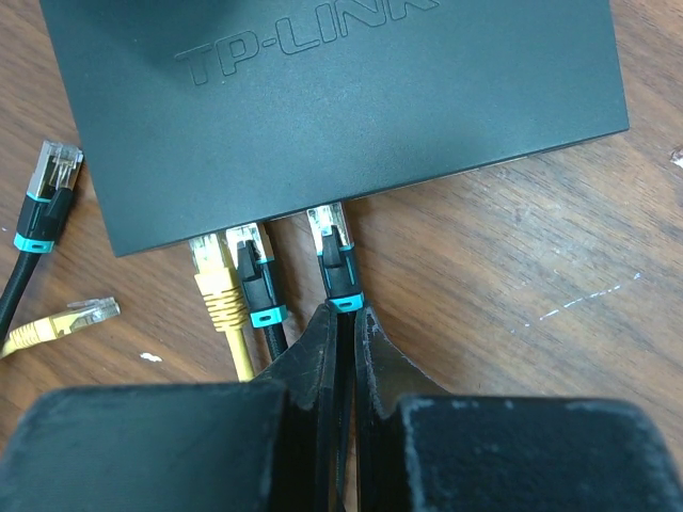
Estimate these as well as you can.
Query: How much farther than the spot at (208,159) is the spot at (59,256) from the camera? [cm] Round it. Digits only.
Result: 5
Query: How much farther than the spot at (566,120) is the spot at (528,318) from the camera? [cm] Round it. Digits only.
Result: 3
Query: How much farther than the spot at (552,314) is the spot at (130,284) from the camera? [cm] Round it. Digits only.
Result: 3
Query: How far off is the spot at (197,212) from whoever took this picture? [cm] Round it. Digits only.
Result: 13
Query: Find the real distance, not the image one, between the spot at (197,212) and the spot at (130,284). [cm] Round it. Digits only.
Result: 6
Query: Let me check the distance from the spot at (208,159) to the spot at (528,318). [cm] Round it. Digits only.
Result: 12
